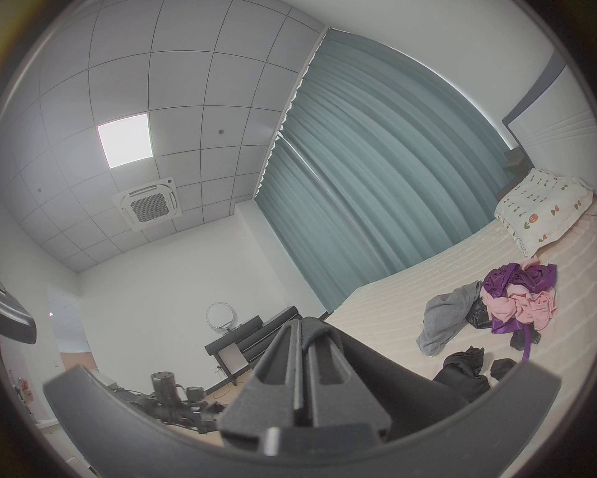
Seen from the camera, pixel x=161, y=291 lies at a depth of 2.26 metres.
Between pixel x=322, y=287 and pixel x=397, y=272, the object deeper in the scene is pixel x=322, y=287.
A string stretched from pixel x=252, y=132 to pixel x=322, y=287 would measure 2.79 metres.
